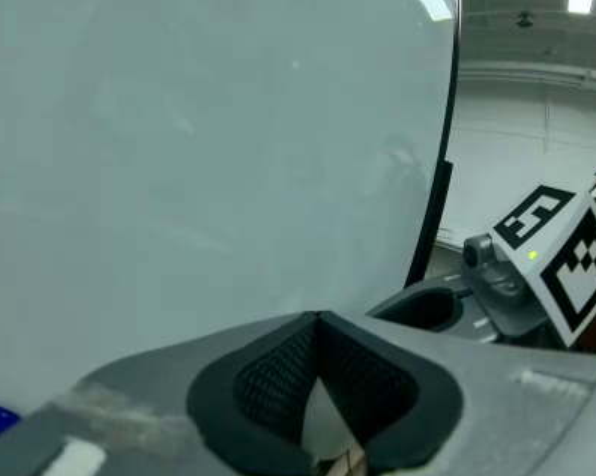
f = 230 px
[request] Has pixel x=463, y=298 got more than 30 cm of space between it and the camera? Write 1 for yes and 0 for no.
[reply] 0
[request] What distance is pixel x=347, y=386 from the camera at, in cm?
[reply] 9.0 cm
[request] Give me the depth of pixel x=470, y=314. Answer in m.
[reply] 0.124 m
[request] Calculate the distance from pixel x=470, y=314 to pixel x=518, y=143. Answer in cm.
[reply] 303.7 cm
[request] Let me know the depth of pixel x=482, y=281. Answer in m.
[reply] 0.128 m
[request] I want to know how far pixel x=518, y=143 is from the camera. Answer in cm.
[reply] 174.8 cm
